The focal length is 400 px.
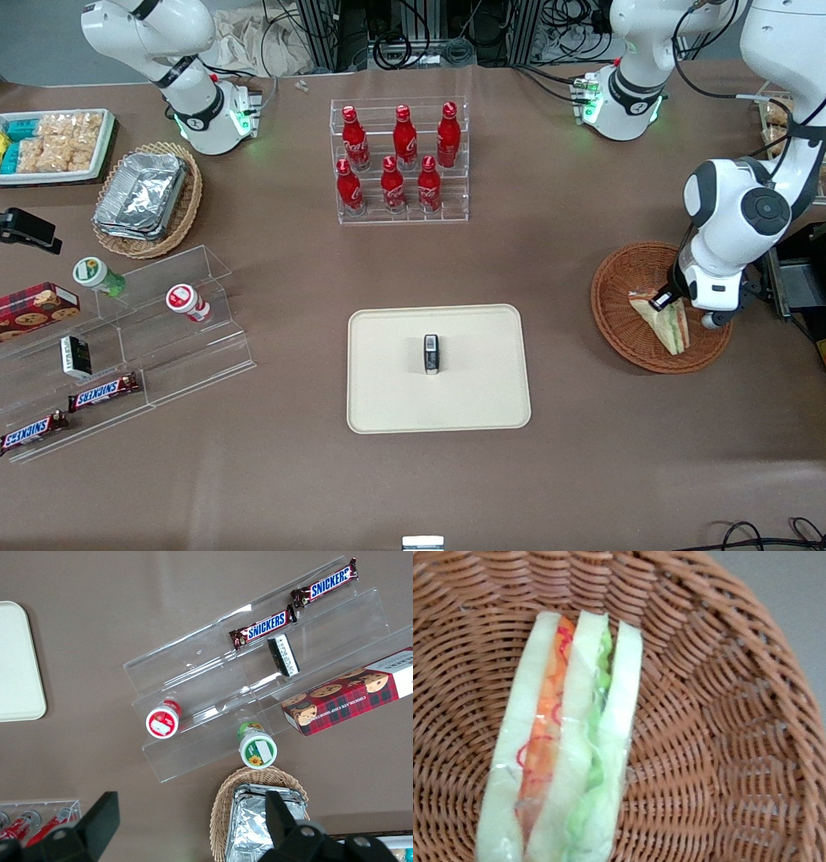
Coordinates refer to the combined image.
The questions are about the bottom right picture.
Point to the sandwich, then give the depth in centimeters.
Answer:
(567, 791), 12.6 centimeters

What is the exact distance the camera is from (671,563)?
16.9 centimetres

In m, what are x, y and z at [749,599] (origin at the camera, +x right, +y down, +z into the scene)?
(0.055, -0.045, 0.175)

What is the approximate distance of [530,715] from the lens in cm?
14.2

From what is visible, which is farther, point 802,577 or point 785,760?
point 802,577

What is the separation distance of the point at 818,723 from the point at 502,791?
14.0cm

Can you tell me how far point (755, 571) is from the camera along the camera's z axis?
0.236 m

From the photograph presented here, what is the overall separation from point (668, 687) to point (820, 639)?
0.325 feet

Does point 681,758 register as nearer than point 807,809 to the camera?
No

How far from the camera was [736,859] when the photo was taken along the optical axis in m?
0.211

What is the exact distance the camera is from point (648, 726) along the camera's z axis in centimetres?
21.3

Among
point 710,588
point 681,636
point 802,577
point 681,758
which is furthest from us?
point 802,577

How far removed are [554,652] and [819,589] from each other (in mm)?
167

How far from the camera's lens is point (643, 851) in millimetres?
220

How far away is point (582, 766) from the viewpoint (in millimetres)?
134

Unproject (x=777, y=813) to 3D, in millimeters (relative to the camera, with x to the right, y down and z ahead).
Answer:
(78, 53, 195)

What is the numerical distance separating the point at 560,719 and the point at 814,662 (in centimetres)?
17.0

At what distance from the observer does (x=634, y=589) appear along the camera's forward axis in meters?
0.186
